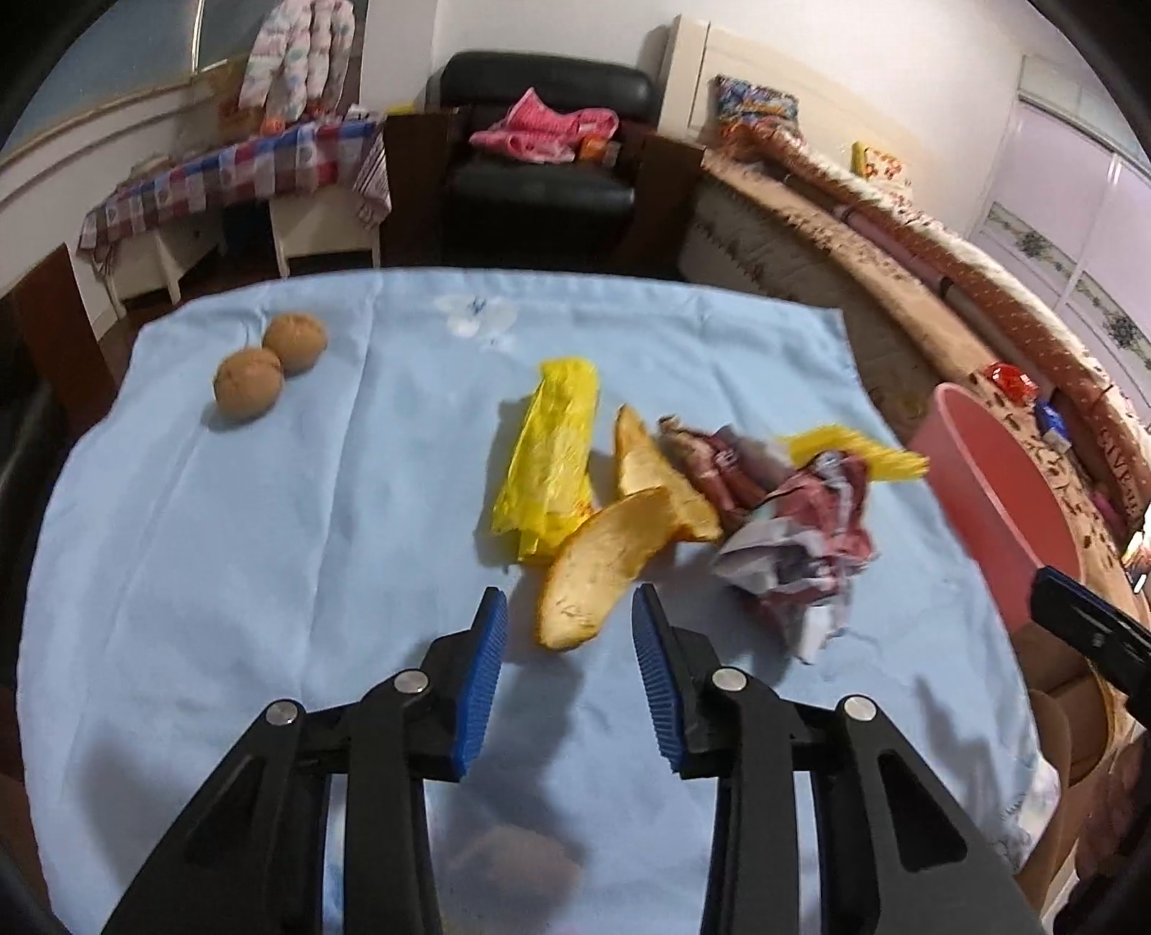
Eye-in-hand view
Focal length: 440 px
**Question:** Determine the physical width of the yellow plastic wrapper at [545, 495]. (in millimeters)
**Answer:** 30mm or so.

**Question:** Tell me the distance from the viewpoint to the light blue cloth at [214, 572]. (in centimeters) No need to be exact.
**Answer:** Roughly 13cm.

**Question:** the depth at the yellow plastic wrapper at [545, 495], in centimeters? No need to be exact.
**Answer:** 16cm, roughly.

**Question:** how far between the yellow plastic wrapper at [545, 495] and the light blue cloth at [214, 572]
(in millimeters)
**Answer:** Around 136mm, point to point.

